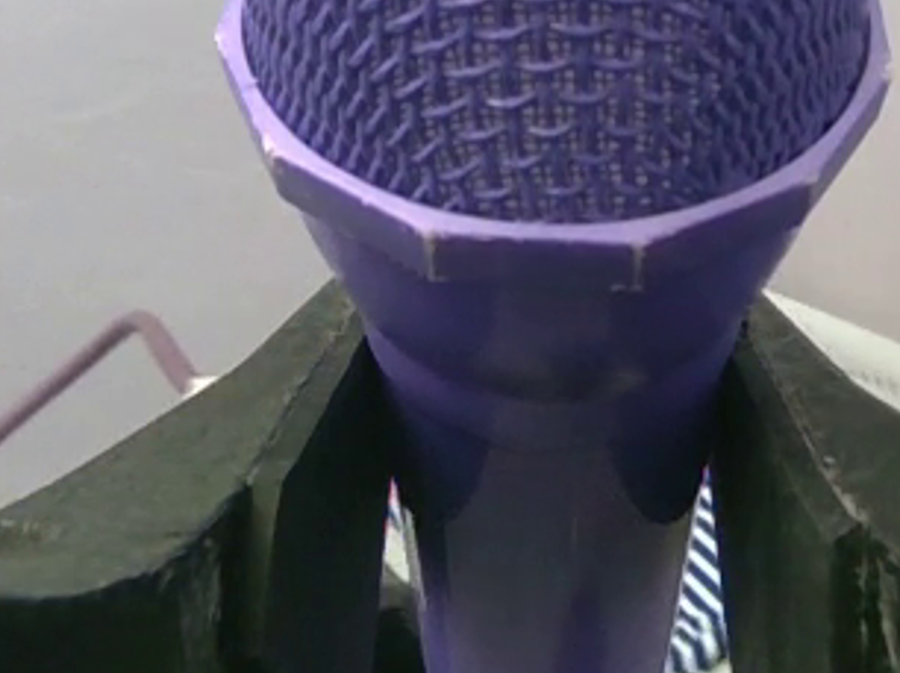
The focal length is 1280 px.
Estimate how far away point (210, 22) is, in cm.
80.5
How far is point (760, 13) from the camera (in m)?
0.079
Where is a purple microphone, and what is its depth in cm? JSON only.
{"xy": [554, 51], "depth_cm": 7.6}
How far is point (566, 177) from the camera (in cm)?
7.9
